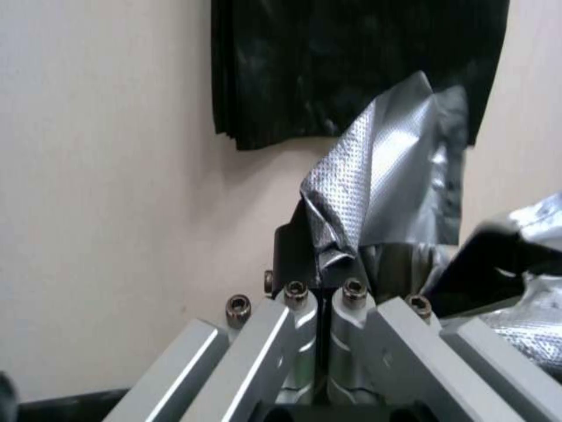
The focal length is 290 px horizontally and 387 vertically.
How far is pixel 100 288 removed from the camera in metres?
0.405

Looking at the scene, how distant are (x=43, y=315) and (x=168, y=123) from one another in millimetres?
284

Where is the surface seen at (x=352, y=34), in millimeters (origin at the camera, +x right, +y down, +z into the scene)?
(78, -143, 308)

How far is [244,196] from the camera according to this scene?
39.5 cm

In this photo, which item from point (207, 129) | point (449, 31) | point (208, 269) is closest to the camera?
point (449, 31)

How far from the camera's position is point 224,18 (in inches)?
10.39

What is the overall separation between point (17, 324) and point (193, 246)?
26.2 cm

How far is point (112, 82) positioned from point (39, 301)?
0.859 ft

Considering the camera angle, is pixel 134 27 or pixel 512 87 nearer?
pixel 134 27

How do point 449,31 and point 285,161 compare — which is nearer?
point 449,31

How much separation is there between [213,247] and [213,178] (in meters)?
0.079

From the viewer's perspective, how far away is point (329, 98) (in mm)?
334

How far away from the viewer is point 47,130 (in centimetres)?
32.9

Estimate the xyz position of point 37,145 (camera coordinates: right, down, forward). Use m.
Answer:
(-0.284, -0.057, 0.332)

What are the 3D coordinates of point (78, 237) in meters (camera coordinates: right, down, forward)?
(-0.267, 0.026, 0.376)

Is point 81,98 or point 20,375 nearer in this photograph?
point 81,98

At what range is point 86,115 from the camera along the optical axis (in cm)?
33.0

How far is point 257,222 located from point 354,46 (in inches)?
8.29

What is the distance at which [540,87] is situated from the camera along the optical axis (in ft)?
1.337

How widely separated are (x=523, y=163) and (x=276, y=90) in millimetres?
414

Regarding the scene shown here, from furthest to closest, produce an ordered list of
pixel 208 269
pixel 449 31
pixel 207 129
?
pixel 208 269 → pixel 207 129 → pixel 449 31

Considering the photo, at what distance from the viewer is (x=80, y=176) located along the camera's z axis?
1.152 feet

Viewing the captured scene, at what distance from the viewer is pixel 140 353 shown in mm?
453
